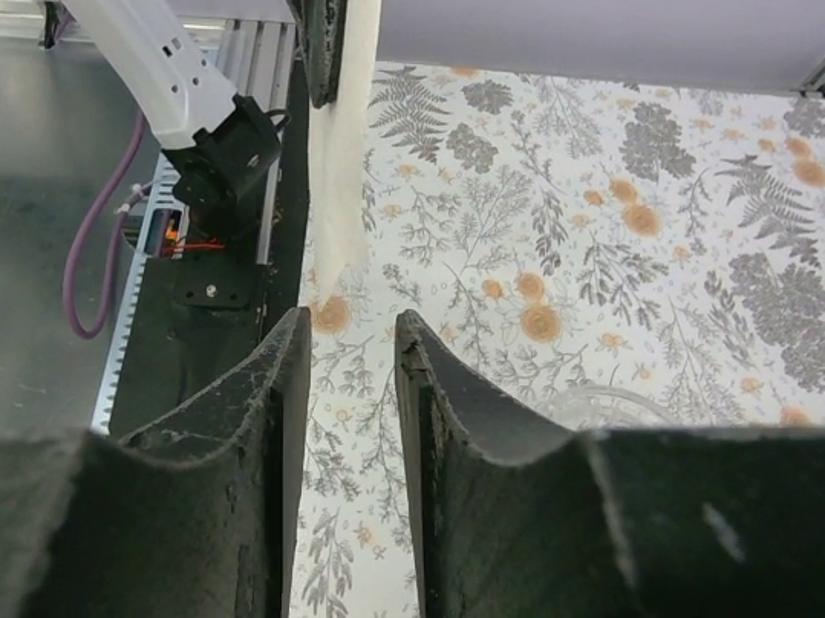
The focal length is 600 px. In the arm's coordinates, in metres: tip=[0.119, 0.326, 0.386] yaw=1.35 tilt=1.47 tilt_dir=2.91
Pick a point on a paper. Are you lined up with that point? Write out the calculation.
Paper: at (337, 124)
Spot straight below the gripper: (315, 542)
Gap right in the picture: about -0.006 m (measured in the arm's xy plane; from this camera angle, the point appears right of the landing spot)
Gap up in the picture: about 0.052 m
Picture right, in the arm's axes = (cos(yaw), sin(yaw)) = (cos(1.35), sin(1.35)) = (0.219, 0.976)
Picture up, in the arm's axes = (-sin(yaw), cos(yaw)) = (-0.976, 0.219)
Move = gap right * picture right + gap up * picture up = -0.006 * (0.219, 0.976) + 0.052 * (-0.976, 0.219) = (-0.052, 0.006) m
Target = tip + move = (0.119, 0.326) + (-0.052, 0.006) = (0.067, 0.332) m
Length of the move = sqrt((-0.052)^2 + 0.006^2) = 0.052 m
Lined up (within 0.02 m)? 0.052 >= 0.02, so no
